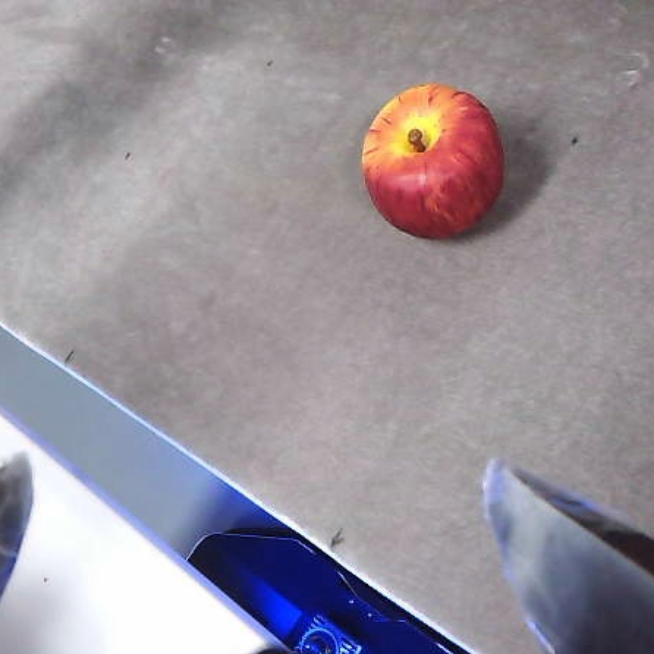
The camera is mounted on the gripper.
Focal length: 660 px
Is the apple at column 433, row 150 found on the right side of the jaws from the camera's view? Return a boolean.

True

Check the wrist cam and decide if the hand goes up or down to aim at the apple at column 433, row 150.

Go up to aim at the apple at column 433, row 150.

Would the hand remain short of the apple at column 433, row 150 following a 0.4 m forward move along its axis? Return a boolean.

False

